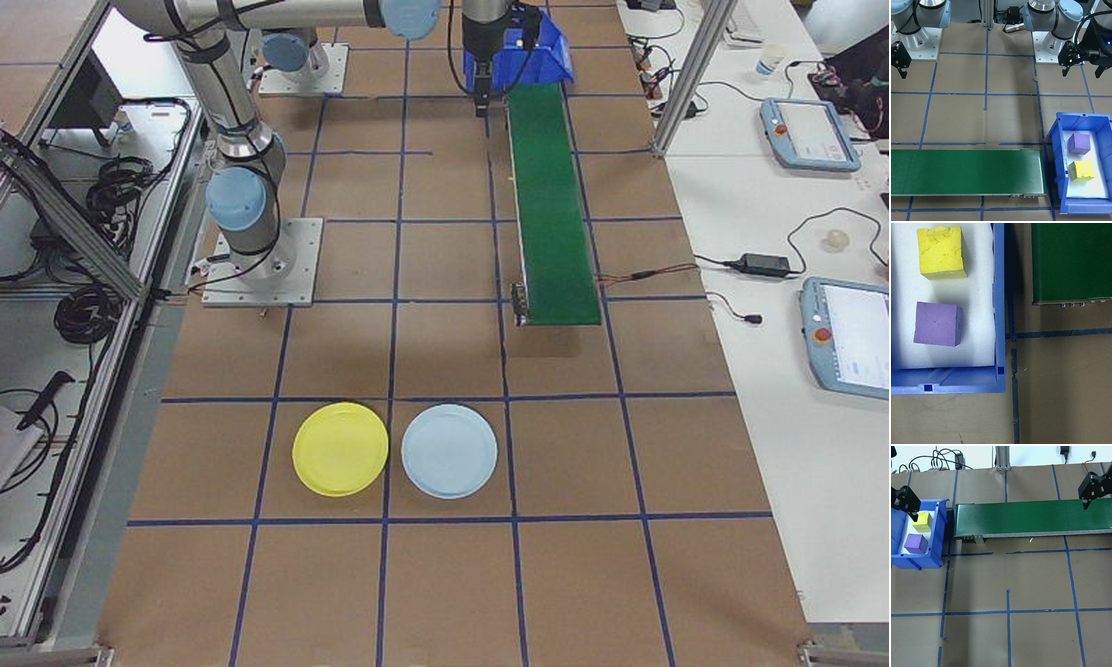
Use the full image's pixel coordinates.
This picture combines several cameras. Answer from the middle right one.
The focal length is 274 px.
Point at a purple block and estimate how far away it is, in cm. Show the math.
Location: (937, 323)
Endpoints: (936, 345), (939, 303)
Span in pixels = sqrt((939 - 936)^2 + (345 - 303)^2) = 42 px
Physical span: about 6.1 cm
Distance = focal length * physical span / span in pixels = 274 * 6.1 / 42 = 39.8 cm
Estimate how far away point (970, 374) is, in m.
0.430
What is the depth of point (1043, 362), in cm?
48.6
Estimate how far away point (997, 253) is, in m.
0.336
